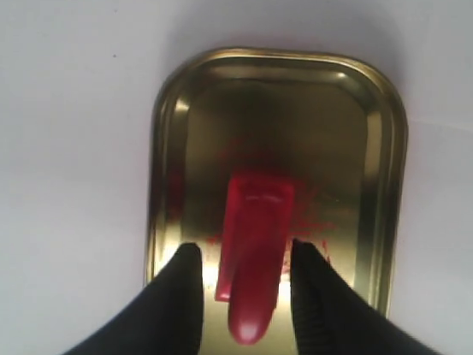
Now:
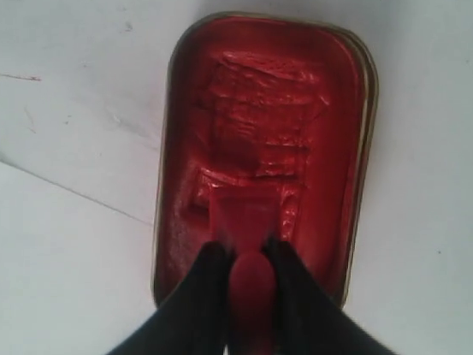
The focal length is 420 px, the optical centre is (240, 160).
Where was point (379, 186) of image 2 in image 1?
out of view
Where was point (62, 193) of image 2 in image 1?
out of view
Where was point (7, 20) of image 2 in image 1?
out of view
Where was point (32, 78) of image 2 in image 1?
out of view
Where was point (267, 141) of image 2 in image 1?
out of view
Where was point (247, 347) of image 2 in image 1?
moved
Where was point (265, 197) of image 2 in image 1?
moved
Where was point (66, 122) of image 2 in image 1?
out of view
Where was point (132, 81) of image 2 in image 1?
out of view
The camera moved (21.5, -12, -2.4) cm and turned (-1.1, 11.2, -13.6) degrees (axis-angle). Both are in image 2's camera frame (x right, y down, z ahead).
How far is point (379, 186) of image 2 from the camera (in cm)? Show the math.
In image 1: out of view, so can't triangulate
Estimated depth ≈ 19.4 cm
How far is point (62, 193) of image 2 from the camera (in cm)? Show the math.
In image 1: out of view, so can't triangulate
Estimated depth ≈ 18.0 cm
